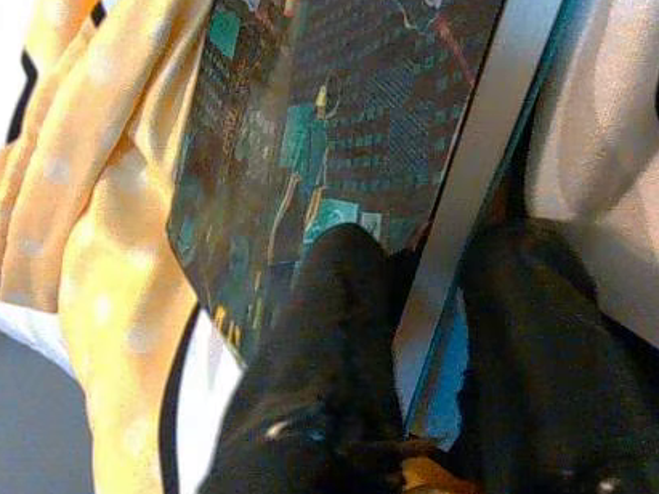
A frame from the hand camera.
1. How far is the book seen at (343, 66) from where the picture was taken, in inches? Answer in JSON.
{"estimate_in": 4.9}
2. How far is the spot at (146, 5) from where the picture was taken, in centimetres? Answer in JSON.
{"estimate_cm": 19.6}
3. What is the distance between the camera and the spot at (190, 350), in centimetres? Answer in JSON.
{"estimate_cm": 19.7}
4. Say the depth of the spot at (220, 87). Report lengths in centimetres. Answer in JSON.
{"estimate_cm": 19.4}
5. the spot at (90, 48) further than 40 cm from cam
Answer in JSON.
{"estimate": false}
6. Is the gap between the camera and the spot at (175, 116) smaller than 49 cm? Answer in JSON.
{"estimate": true}
